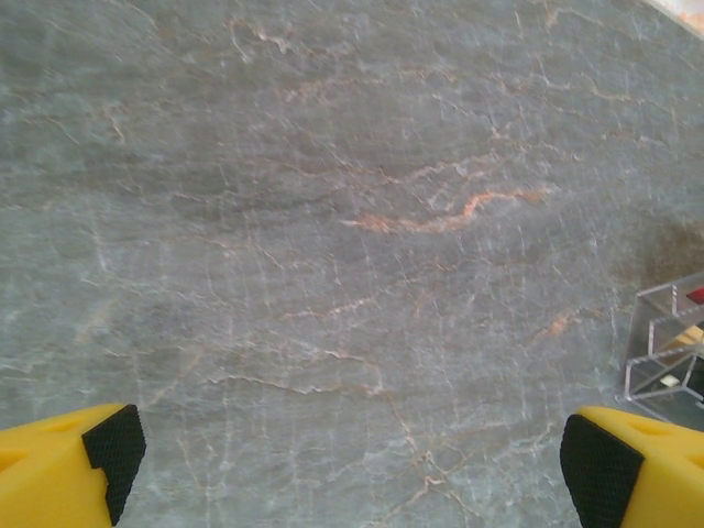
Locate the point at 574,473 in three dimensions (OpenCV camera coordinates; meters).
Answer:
(0.048, 0.044, 0.090)

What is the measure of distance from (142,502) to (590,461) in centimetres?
20.3

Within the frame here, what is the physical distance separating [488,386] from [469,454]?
4.6cm

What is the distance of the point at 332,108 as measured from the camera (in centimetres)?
27.3

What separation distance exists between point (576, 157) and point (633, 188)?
2.76 inches

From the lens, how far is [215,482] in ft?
0.714

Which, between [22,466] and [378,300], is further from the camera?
[378,300]

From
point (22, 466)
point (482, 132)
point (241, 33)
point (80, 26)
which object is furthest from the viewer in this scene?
point (482, 132)

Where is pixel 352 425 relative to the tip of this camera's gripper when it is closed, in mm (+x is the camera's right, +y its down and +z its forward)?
(2, 58, 157)

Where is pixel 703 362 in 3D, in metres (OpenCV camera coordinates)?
(0.255, 0.070, 0.307)

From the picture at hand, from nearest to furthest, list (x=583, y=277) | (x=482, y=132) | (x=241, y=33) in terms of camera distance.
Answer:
(x=241, y=33)
(x=482, y=132)
(x=583, y=277)

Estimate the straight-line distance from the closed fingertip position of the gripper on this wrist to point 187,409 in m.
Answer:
0.153

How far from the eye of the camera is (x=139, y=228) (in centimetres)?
22.0

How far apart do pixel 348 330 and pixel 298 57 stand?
17.1cm

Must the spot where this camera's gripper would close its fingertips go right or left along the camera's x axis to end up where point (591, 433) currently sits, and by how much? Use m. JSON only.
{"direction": "right", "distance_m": 0.046}

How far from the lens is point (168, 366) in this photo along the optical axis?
0.712 ft

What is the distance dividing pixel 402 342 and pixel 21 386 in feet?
0.645

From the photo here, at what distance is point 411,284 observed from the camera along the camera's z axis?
0.278 m

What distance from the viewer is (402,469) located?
259 mm

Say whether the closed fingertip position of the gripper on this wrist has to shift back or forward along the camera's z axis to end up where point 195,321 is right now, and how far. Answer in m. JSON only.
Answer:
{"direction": "forward", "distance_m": 0.131}

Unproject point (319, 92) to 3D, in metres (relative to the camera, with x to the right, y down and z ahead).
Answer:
(-0.017, -0.108, 0.271)

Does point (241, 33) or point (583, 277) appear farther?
point (583, 277)

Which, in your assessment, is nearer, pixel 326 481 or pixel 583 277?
pixel 326 481

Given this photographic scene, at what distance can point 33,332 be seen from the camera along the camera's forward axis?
0.645ft

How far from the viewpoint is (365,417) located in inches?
10.00

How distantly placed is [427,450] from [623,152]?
31.3cm

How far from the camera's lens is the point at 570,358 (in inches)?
12.75
